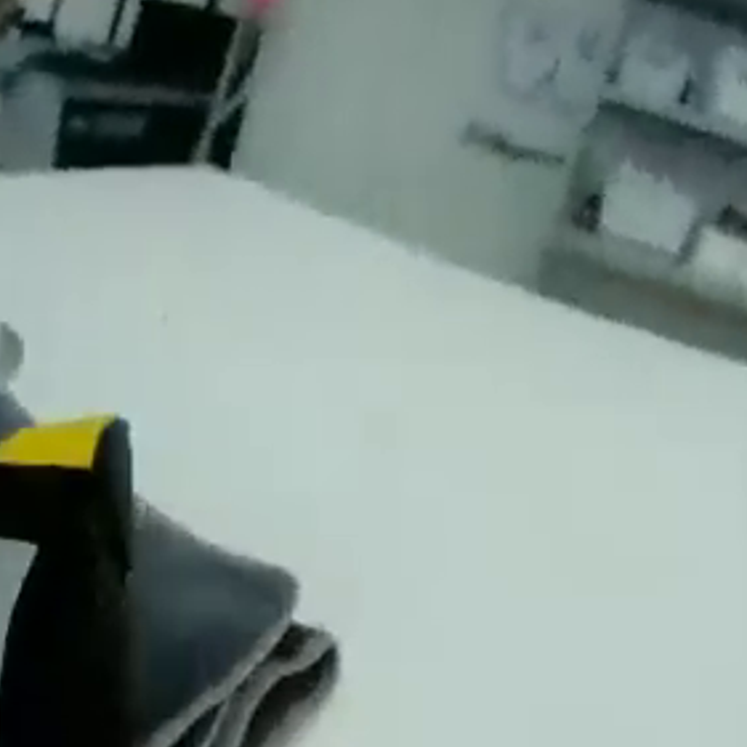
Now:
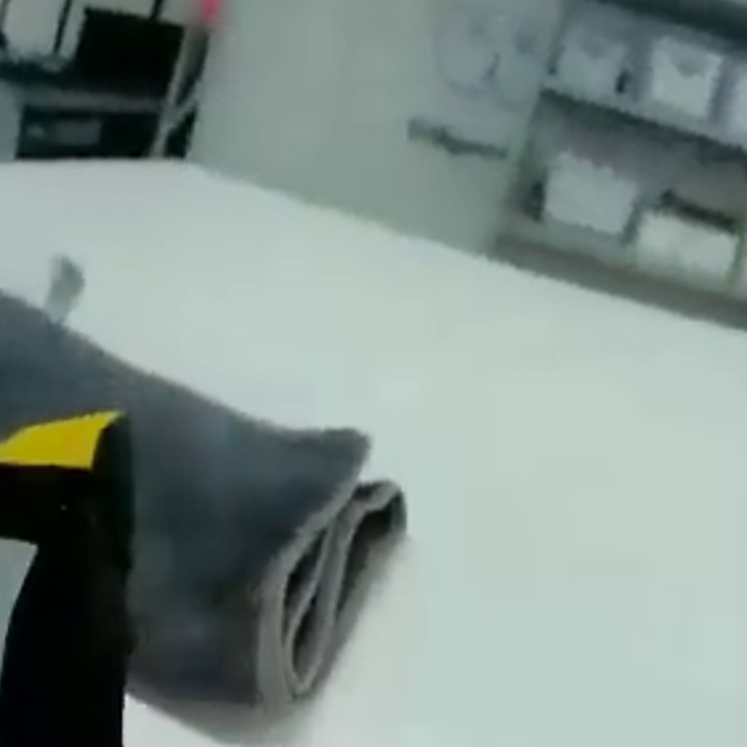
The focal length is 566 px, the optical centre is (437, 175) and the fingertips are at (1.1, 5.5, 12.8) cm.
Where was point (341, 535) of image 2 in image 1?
[244, 704]
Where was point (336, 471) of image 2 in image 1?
[261, 617]
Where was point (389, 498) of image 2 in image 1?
[318, 655]
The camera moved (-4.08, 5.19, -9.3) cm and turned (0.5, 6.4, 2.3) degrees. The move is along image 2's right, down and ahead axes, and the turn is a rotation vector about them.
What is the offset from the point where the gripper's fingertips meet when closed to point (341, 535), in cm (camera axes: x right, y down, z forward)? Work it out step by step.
In image 1: (244, 704)
Lens distortion: too large to triangulate
Estimated depth ≈ 22.4 cm
Right of the camera ≈ -4.5 cm
Down from the camera ≈ 16.9 cm
Offset = (right, down, depth) - fingertips = (-4.5, 16.9, 22.4) - (1.1, 5.5, 12.8) = (-5.6, 11.4, 9.6) cm
If I closed now, would that point be between the fingertips? no
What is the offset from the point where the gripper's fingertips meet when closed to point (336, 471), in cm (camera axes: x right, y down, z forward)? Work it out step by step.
In image 1: (261, 617)
Lens distortion: too large to triangulate
Estimated depth ≈ 25.7 cm
Right of the camera ≈ -5.1 cm
Down from the camera ≈ 15.1 cm
Offset = (right, down, depth) - fingertips = (-5.1, 15.1, 25.7) - (1.1, 5.5, 12.8) = (-6.2, 9.6, 12.9) cm
If I closed now, would that point be between the fingertips? no
